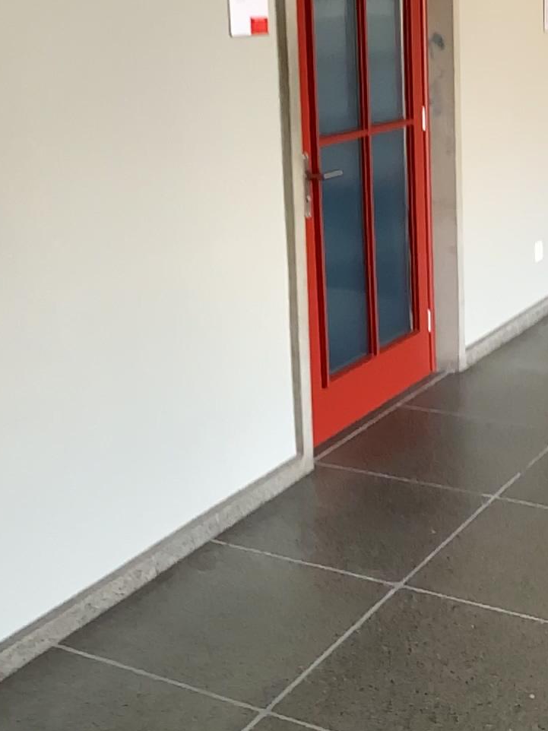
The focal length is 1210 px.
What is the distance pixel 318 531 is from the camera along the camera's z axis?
12.4 ft

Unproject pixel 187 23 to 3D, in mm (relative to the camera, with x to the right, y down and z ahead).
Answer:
(-254, -994, 3457)

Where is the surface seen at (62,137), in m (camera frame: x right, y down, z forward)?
(-0.54, -0.58, 3.06)

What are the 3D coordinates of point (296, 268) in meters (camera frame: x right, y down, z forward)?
(0.07, -0.33, 4.10)

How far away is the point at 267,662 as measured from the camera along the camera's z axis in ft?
10.0

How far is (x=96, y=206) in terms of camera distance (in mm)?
3210

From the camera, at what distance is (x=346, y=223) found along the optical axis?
451 centimetres

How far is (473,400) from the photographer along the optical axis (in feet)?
16.1

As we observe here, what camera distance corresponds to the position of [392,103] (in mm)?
4775

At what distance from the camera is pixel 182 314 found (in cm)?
361

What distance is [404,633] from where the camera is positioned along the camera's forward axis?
3.16 m

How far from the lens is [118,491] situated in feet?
11.3

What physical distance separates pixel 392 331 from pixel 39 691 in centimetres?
240
